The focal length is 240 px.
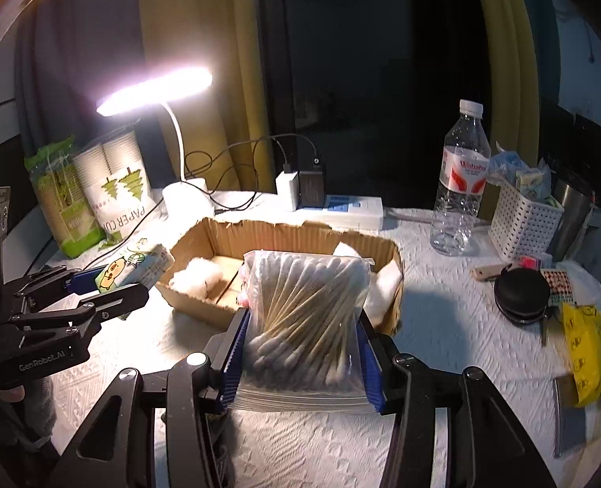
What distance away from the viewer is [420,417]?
1.81 inches

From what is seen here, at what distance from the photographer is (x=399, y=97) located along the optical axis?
2.034 ft

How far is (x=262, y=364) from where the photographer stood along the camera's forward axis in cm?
9.1

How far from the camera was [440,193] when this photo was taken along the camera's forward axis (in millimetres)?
299

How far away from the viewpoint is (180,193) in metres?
0.410

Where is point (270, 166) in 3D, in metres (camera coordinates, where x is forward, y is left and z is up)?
(0.625, 0.081, 0.206)

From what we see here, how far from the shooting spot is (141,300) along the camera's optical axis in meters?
0.138

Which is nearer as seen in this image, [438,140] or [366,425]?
[366,425]

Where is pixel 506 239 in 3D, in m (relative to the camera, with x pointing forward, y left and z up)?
(0.283, -0.326, 0.009)

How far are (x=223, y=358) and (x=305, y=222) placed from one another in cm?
21.6

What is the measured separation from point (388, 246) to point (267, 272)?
0.177 meters

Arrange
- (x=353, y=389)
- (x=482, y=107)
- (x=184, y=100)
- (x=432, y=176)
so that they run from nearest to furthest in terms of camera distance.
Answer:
(x=353, y=389)
(x=482, y=107)
(x=184, y=100)
(x=432, y=176)

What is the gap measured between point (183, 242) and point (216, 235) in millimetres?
54

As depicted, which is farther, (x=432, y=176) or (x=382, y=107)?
(x=432, y=176)

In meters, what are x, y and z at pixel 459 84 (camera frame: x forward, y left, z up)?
(0.550, -0.530, 0.534)

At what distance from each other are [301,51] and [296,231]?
638mm

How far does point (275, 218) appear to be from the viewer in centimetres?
41.9

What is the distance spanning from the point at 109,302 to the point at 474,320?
0.350 meters

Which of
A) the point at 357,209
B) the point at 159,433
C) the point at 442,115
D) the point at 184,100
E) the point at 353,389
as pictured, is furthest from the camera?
the point at 442,115

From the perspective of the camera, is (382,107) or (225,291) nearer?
(225,291)

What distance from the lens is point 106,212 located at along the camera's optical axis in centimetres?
37.0

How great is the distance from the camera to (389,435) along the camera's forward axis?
5.88 inches

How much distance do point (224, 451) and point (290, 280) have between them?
17.6cm
